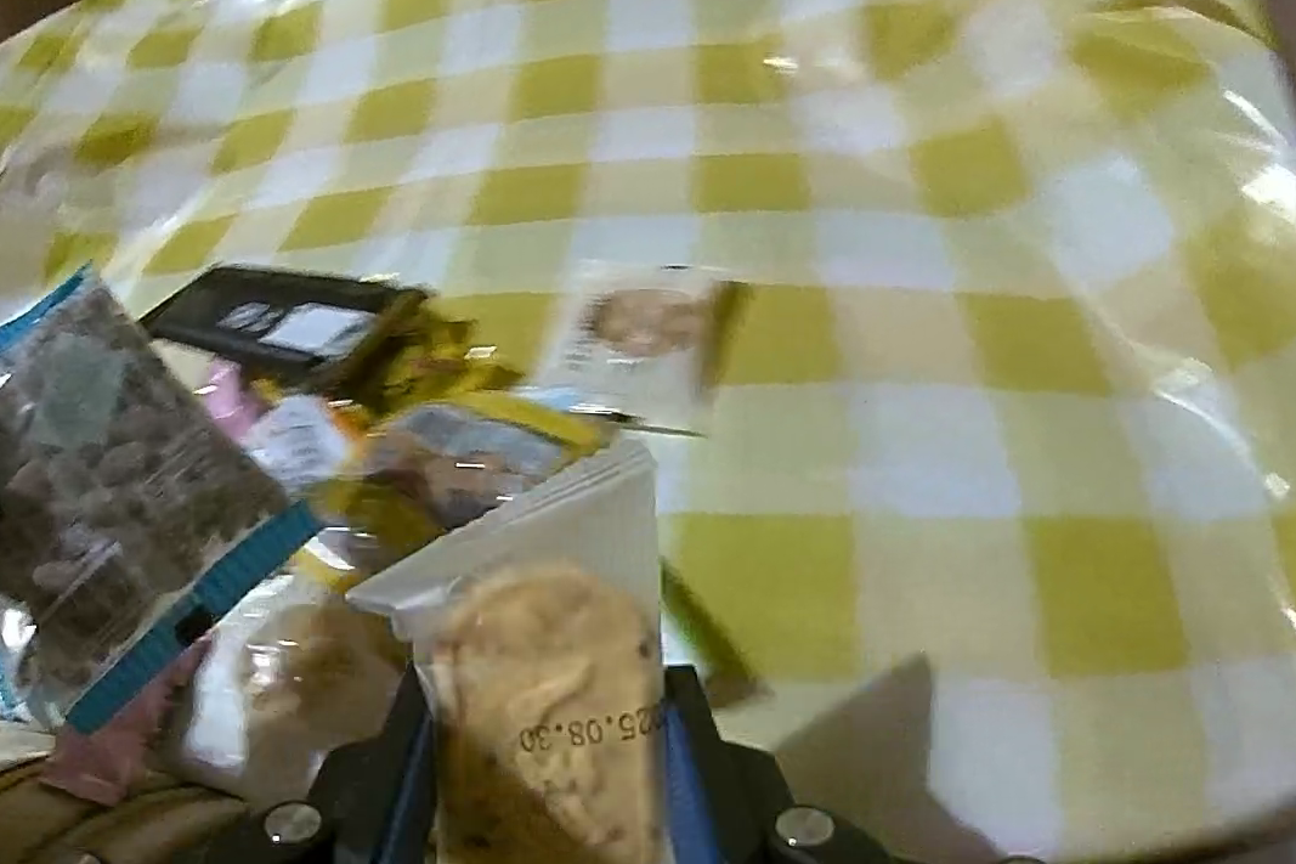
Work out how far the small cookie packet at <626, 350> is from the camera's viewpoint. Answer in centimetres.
25.9
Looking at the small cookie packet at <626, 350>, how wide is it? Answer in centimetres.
5.9
